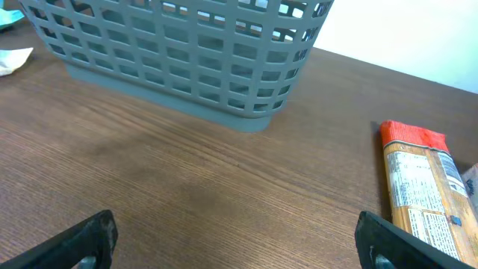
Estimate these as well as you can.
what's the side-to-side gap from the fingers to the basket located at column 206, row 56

3.3 centimetres left

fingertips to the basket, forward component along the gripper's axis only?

19.3 centimetres

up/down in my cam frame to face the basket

up

